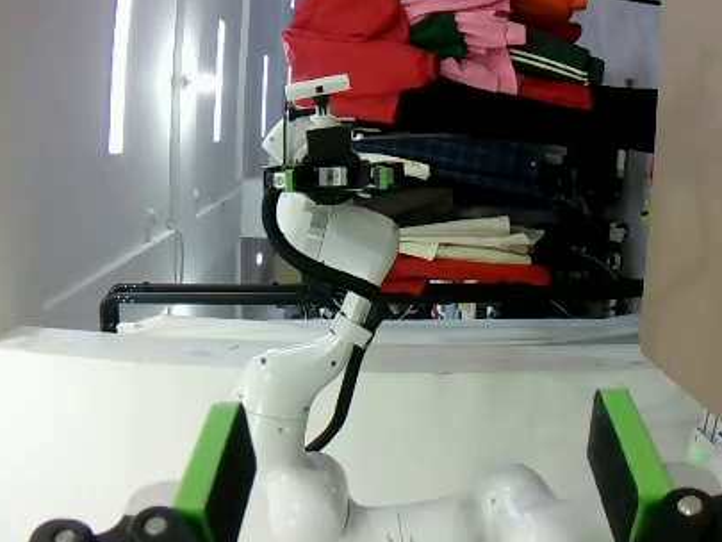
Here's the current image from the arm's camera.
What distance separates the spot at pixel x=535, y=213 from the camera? 1.96 metres
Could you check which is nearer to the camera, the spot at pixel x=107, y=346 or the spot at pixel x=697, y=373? the spot at pixel x=697, y=373
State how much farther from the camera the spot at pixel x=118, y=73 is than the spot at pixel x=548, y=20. 1.11 metres
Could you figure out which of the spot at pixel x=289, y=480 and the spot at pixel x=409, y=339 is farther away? the spot at pixel x=409, y=339
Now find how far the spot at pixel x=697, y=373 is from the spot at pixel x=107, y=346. 1.78 metres
